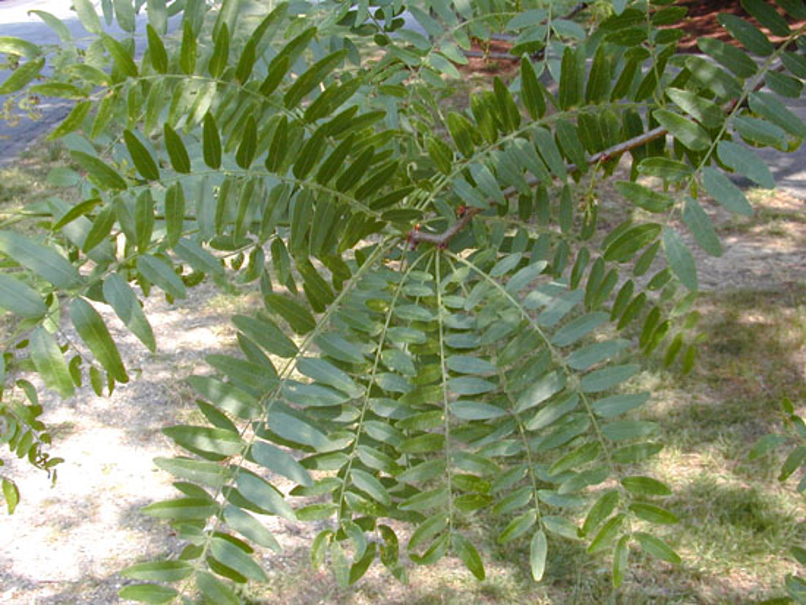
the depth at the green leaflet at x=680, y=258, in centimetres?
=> 51
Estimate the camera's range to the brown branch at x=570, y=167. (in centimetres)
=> 64
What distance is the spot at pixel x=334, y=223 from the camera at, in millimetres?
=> 557
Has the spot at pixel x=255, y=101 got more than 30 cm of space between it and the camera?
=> Yes
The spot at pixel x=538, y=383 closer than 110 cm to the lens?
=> Yes
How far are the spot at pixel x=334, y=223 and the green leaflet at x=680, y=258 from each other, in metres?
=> 0.16
